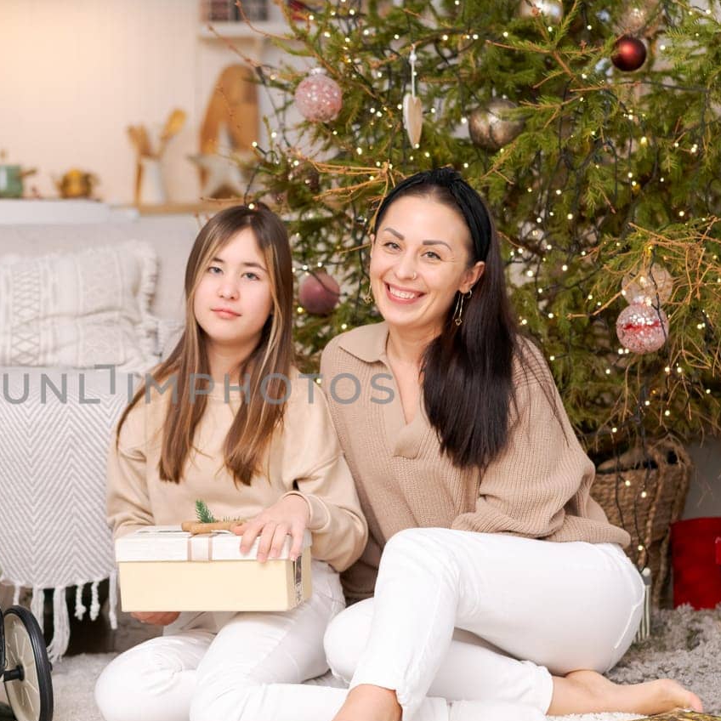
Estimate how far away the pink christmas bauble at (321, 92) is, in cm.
207.4
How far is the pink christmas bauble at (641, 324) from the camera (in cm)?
185.8
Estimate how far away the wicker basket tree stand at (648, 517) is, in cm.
221.1
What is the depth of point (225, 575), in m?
1.594
